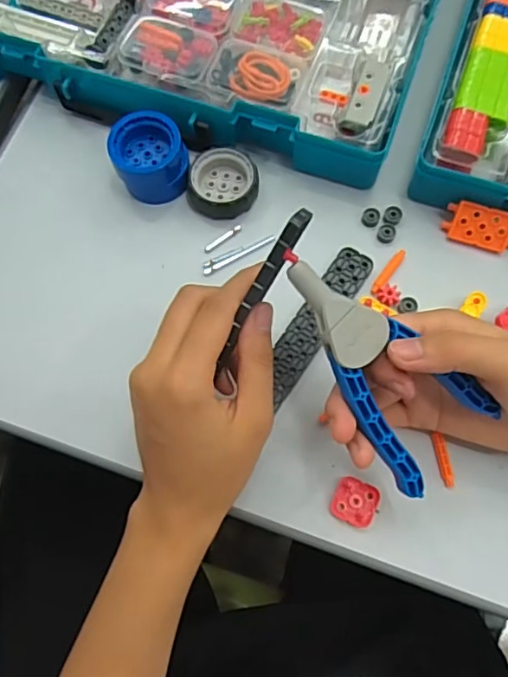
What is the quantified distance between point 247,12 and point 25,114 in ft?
0.61

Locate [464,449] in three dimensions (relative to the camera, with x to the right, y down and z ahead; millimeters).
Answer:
(127, 67, 342)

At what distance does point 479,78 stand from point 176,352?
0.29m

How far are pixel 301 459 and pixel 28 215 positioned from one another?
0.26 metres

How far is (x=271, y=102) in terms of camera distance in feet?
1.28

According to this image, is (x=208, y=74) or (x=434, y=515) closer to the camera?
(x=434, y=515)

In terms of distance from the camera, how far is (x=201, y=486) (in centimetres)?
28.7

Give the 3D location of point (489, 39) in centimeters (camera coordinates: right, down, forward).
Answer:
(16.4, -20.8, 40.0)

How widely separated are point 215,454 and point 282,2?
337 mm

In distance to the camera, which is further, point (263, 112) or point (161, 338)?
point (263, 112)

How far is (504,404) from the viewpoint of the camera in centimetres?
28.6

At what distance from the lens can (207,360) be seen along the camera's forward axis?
0.904ft

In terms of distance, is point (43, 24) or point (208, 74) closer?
point (208, 74)

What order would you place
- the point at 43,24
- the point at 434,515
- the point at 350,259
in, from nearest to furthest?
the point at 434,515 < the point at 350,259 < the point at 43,24

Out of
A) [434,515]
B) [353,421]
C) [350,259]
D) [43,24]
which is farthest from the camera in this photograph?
[43,24]

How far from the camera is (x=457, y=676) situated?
47.2cm

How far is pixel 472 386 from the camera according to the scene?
0.29m

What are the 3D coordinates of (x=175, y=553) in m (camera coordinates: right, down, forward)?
(-0.042, 0.115, 0.298)

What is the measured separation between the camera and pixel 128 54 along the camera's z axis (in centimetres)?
41.2

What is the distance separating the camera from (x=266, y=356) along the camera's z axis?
291 mm

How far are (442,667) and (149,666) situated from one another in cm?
28.5

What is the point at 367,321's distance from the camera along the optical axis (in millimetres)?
274

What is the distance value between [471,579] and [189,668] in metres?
0.28
